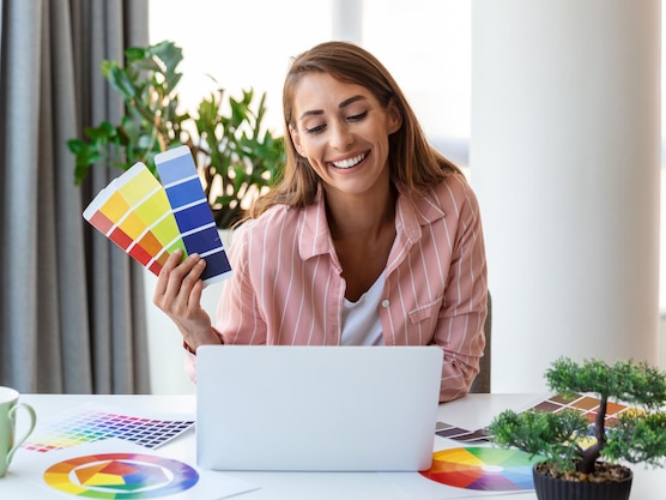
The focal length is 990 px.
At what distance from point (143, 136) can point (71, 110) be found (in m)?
0.26

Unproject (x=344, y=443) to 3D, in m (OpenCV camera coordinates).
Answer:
(0.01, 0.25, 1.26)

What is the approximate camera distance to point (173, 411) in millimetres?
1559

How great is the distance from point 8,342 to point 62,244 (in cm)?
36

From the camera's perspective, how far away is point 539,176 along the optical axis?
2765 mm

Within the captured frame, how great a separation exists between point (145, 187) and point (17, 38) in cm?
170

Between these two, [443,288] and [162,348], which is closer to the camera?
[443,288]

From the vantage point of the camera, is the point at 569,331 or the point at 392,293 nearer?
the point at 392,293

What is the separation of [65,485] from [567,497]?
604 millimetres

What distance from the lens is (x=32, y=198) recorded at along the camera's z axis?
2895mm

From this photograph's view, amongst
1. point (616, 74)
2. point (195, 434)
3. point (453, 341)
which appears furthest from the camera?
point (616, 74)

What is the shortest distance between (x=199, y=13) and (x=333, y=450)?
8.29 ft

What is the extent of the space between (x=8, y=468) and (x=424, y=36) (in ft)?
8.51

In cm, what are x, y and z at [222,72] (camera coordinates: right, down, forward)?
(-39, -63, 351)

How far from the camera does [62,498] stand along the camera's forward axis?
1174mm

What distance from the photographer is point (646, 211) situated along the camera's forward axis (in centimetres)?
277

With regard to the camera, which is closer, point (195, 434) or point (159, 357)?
point (195, 434)

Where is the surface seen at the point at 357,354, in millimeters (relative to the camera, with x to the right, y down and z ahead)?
(30, 129, 1223)

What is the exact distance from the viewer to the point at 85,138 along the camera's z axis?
3.21 metres

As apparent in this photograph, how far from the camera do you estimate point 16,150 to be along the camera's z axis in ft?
9.39

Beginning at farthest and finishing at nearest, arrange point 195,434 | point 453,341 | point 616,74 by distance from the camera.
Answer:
point 616,74, point 453,341, point 195,434

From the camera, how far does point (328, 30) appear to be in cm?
358

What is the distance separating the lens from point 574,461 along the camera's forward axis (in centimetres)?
106
